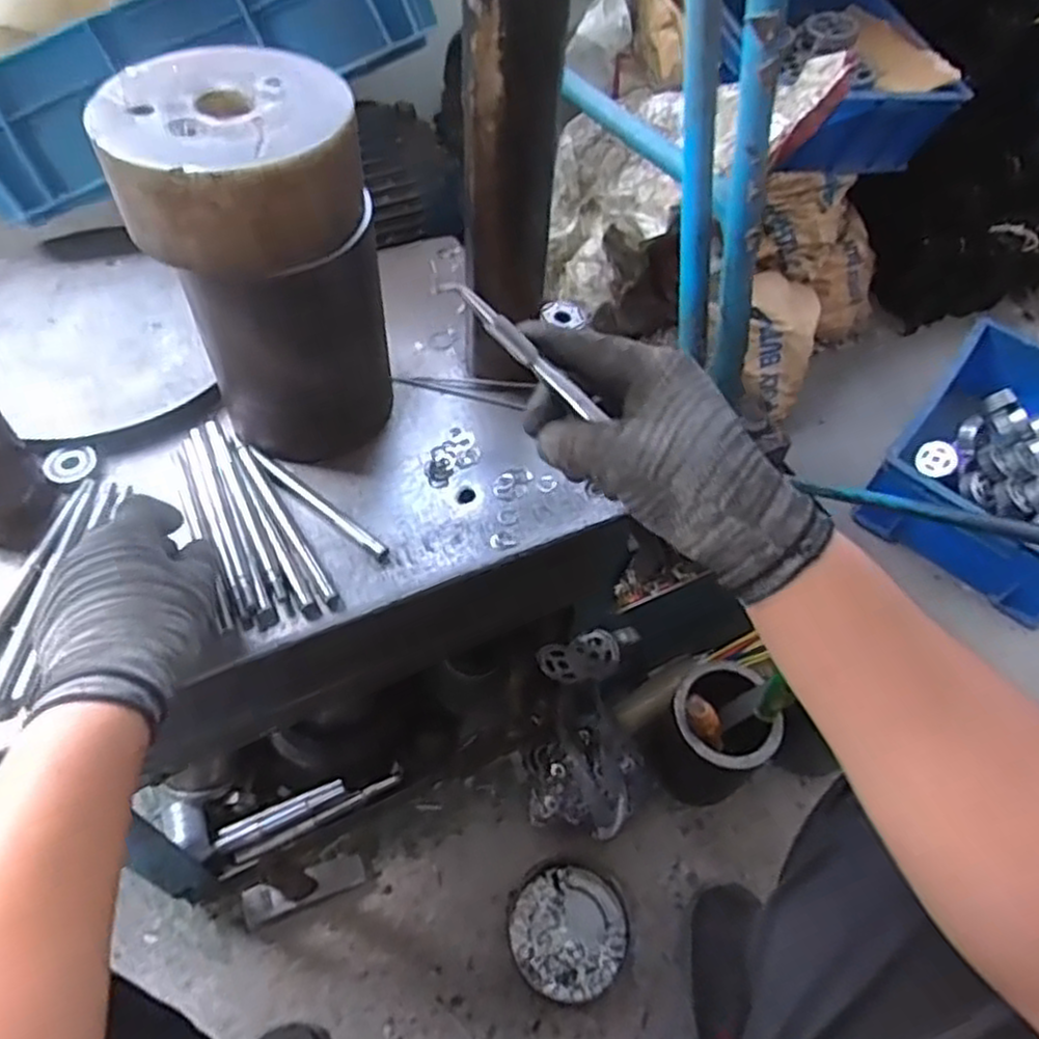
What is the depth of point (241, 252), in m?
0.478
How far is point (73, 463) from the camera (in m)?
0.579
